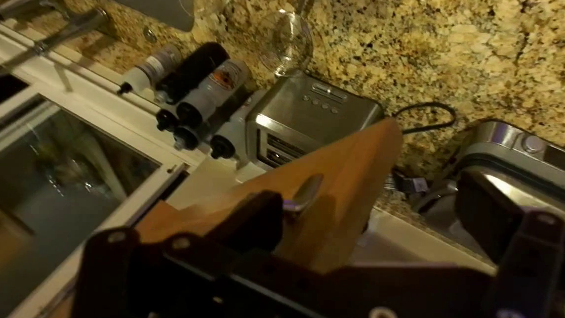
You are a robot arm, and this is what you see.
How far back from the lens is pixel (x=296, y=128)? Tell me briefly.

Pixel (x=296, y=128) appears at a camera distance of 75.7 centimetres.

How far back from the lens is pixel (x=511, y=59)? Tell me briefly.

Pixel (x=511, y=59) appears at a camera distance of 61.2 centimetres.

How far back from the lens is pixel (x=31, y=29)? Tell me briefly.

Pixel (x=31, y=29) appears at a camera distance of 123.2 centimetres.

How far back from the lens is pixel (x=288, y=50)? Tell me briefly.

Pixel (x=288, y=50) appears at a camera distance of 84.4 centimetres.

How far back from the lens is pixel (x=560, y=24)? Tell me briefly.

Pixel (x=560, y=24) appears at a camera distance of 54.0 centimetres.

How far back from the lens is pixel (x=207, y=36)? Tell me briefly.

Pixel (x=207, y=36) appears at a camera distance of 97.3 centimetres.

